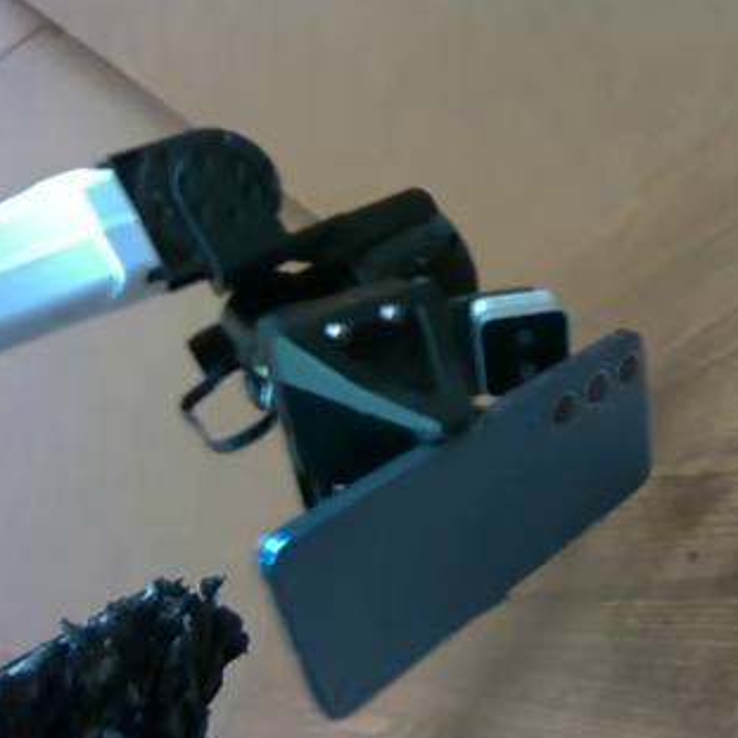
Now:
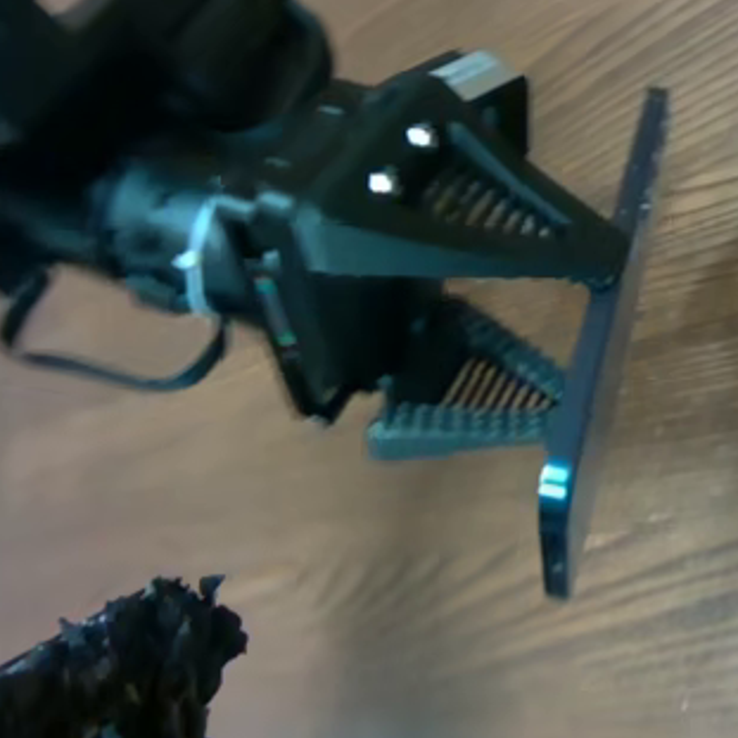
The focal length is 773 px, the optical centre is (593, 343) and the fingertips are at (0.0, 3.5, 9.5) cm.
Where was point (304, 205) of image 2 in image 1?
[279, 330]
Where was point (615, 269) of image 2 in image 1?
[450, 430]
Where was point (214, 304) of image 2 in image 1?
[271, 406]
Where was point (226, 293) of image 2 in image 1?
[274, 397]
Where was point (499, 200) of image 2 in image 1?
[419, 365]
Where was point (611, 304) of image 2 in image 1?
[440, 456]
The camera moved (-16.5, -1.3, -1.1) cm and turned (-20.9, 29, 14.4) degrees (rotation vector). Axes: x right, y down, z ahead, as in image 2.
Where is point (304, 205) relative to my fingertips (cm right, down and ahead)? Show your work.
Match in image 1: (279, 330)
Lens distortion: small
With the camera's turn undone = (279, 330) rotated by (20.9, -29, -14.4) degrees = (-456, 146)
Parallax in x = -456 − 304 = -760 px
Pixels from centre = -456 − 593 = -1049 px
Depth = (focal length × move right − pixels from centre × move ahead) / parallax = (773 × (-16.5) − (-1049) × (-1.1)) / (-760) = (-12754.5 − 1153.9) / (-760) = -13908.4 / (-760) = 18.3 cm
Right of the camera = (x − centre x) × depth / focal length = (304 − 593) × 18.3 / 773 = -6.8 cm
Down from the camera = (y − centre y) × depth / focal length = (205 − 343) × 18.3 / 773 = -3.3 cm
Offset = (right, down, depth) − fingertips = (-6.8, -3.3, 18.3) − (0.0, 3.5, 9.5) = (-6.8, -6.8, 8.8) cm
Between the fingers? no
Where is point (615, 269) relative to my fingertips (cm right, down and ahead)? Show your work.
Match in image 1: (450, 430)
Lens distortion: small
With the camera's turn undone = (450, 430) rotated by (20.9, -29, -14.4) degrees = (-55, 229)
Parallax in x = -55 − 615 = -670 px
Pixels from centre = -55 − 593 = -648 px
Depth = (focal length × move right − pixels from centre × move ahead) / parallax = (773 × (-16.5) − (-648) × (-1.1)) / (-670) = (-12754.5 − 712.8) / (-670) = -13467.3 / (-670) = 20.1 cm
Right of the camera = (x − centre x) × depth / focal length = (615 − 593) × 20.1 / 773 = 0.6 cm
Down from the camera = (y − centre y) × depth / focal length = (269 − 343) × 20.1 / 773 = -1.9 cm
Offset = (right, down, depth) − fingertips = (0.6, -1.9, 20.1) − (0.0, 3.5, 9.5) = (0.6, -5.4, 10.6) cm
Between the fingers? no
